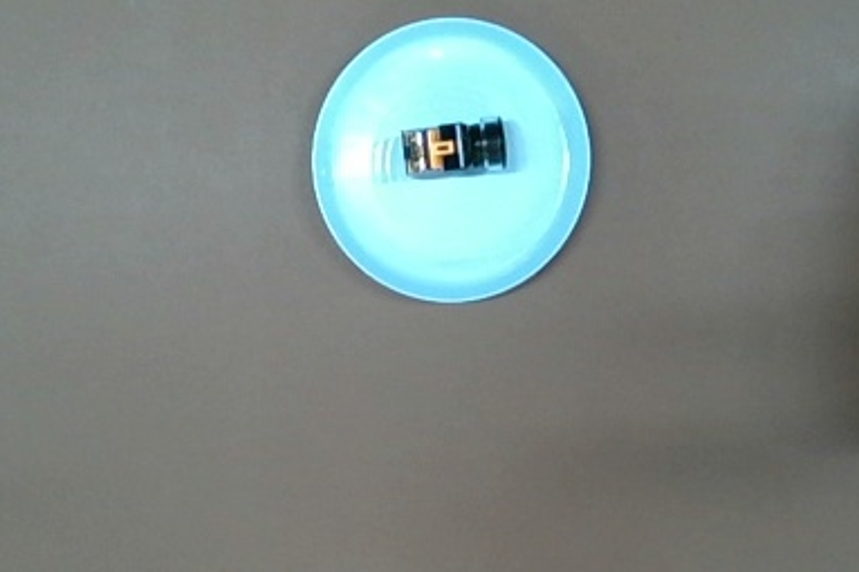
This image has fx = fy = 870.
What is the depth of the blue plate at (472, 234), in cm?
57.1
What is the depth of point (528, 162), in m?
0.584
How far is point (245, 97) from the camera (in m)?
0.592
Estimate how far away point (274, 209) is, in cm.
60.3
